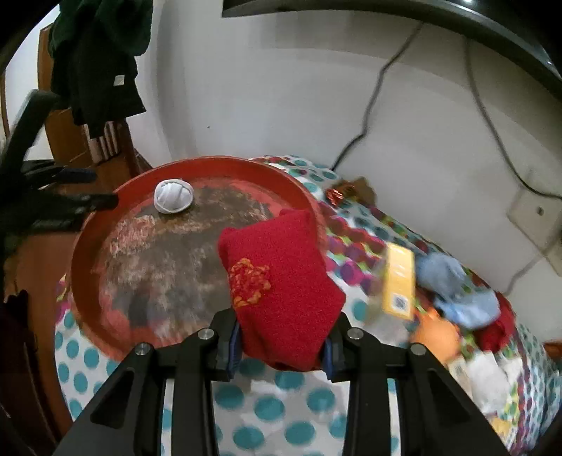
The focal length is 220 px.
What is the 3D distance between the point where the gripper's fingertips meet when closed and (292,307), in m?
0.041

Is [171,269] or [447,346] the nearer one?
[447,346]

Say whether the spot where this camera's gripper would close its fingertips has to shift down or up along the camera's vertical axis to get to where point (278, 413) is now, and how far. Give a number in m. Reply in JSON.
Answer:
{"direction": "down", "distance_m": 0.131}

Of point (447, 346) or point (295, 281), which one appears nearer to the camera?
point (295, 281)

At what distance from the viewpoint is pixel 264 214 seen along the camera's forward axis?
32.3cm

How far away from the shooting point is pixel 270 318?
0.087 m

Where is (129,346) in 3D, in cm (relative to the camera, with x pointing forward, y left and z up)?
(15.5, 15.3, -11.5)

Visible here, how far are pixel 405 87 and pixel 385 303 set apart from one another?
286mm

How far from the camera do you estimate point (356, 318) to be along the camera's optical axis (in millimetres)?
222

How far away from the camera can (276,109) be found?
40.0 cm

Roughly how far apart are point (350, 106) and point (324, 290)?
1.054ft

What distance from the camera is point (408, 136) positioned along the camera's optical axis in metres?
0.254

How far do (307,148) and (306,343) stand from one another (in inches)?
15.42

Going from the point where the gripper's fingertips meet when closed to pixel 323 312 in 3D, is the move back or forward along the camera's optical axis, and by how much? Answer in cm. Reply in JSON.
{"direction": "back", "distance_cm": 4.3}

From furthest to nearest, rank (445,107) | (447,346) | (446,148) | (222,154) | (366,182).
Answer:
(222,154) > (366,182) > (446,148) > (445,107) > (447,346)

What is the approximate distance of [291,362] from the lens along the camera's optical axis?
0.080 m

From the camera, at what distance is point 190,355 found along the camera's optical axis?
6.4 centimetres

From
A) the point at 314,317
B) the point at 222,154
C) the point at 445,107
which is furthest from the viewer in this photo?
the point at 222,154

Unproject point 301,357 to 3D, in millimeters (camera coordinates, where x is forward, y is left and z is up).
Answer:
(78, -9, -51)

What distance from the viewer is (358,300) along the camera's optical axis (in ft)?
0.780

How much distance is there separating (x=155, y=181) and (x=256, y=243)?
30.4cm

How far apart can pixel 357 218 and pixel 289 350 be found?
29.4 centimetres

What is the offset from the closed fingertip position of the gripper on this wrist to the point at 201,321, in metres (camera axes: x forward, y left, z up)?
(0.072, 0.083, -0.056)

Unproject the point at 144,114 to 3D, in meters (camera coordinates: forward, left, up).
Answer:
(1.011, 0.865, 0.755)

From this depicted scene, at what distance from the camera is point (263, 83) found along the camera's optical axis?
1.249 feet
